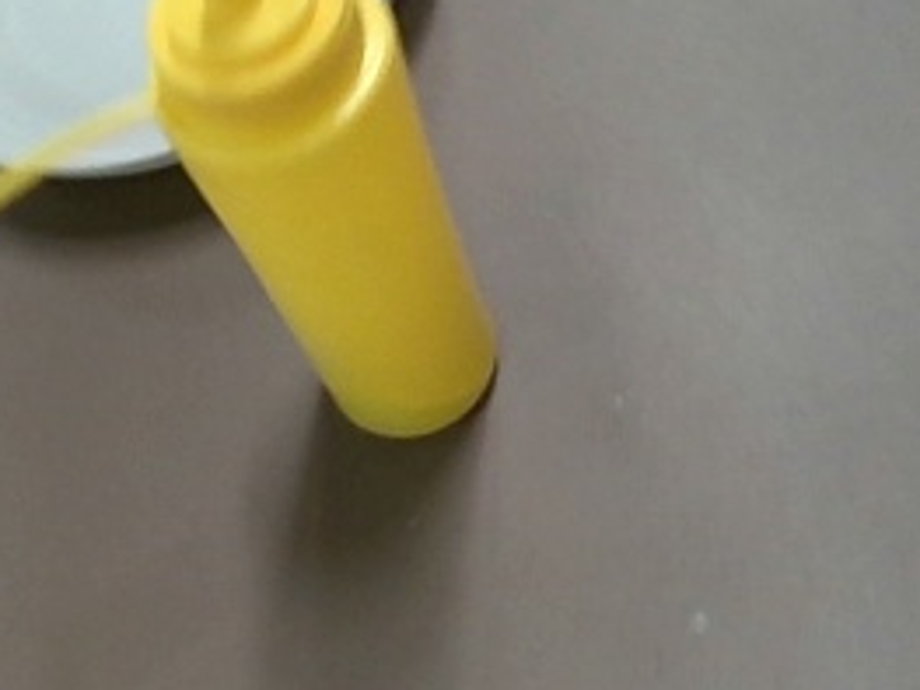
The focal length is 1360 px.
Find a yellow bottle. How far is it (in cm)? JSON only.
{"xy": [281, 82], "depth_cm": 23.1}
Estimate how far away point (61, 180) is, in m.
0.432
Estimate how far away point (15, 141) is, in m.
0.422
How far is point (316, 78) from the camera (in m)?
0.234
